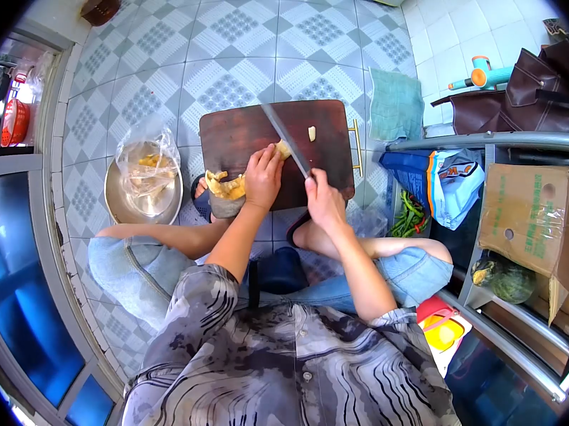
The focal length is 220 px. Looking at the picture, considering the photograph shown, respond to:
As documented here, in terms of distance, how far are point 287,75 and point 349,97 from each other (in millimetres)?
215

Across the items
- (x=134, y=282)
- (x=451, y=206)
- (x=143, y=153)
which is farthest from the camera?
(x=143, y=153)

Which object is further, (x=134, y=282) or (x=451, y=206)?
(x=451, y=206)

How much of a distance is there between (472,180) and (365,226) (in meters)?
0.388

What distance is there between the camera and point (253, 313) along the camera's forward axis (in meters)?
0.354

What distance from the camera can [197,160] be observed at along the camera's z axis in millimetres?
621

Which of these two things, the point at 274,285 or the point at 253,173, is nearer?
the point at 253,173

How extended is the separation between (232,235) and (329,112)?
361 millimetres

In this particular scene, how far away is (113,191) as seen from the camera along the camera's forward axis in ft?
1.810

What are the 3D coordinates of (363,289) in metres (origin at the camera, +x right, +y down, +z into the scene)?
(0.145, 0.141, 0.366)

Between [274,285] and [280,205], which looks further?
[274,285]

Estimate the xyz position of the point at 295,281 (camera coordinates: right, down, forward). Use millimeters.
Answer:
(34, 223, 691)

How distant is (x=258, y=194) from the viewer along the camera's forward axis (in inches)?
17.64

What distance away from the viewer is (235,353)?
24.8 centimetres

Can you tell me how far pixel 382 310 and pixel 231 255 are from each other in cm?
29.5

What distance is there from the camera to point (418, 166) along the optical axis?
482 mm

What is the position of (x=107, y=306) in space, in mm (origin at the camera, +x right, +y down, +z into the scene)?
(-829, 426, 697)

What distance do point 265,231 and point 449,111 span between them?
30.25 inches

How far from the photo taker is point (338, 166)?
1.678ft

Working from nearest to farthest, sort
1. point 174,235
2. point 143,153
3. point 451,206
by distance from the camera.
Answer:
point 174,235
point 451,206
point 143,153

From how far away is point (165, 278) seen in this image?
1.013 ft

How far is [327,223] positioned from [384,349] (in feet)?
0.827

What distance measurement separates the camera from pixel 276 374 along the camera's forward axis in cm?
20.8
